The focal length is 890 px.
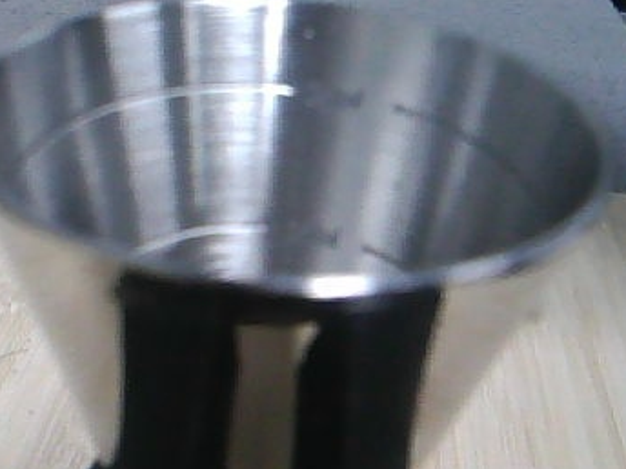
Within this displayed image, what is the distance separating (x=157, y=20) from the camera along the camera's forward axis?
0.078 meters

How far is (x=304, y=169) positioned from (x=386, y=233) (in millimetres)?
11

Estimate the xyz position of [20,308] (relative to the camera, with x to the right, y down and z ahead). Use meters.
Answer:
(-0.072, 0.018, 0.217)

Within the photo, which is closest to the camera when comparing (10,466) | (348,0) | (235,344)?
(235,344)

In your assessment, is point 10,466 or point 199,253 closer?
point 199,253

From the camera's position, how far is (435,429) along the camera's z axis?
6.5 centimetres

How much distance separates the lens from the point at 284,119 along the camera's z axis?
0.084m

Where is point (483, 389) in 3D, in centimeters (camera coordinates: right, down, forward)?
(4.0, 3.6, 21.6)

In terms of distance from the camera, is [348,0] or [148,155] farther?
[348,0]

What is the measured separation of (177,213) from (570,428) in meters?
0.150

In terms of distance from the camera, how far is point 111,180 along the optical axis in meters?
0.081

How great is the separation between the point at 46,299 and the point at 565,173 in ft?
0.144

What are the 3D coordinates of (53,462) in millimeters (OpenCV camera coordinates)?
(-53, 46, 180)

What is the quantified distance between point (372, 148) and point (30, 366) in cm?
14.0

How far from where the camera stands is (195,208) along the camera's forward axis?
8.6cm

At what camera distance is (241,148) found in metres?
0.085

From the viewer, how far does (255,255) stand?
0.088 metres

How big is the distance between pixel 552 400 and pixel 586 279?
5.6cm

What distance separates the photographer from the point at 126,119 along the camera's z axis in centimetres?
8.0

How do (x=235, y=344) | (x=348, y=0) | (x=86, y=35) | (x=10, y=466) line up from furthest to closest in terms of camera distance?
(x=348, y=0)
(x=10, y=466)
(x=86, y=35)
(x=235, y=344)

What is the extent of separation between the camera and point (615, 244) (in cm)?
28.0

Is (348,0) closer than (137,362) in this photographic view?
No

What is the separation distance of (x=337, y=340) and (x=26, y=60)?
0.039 metres
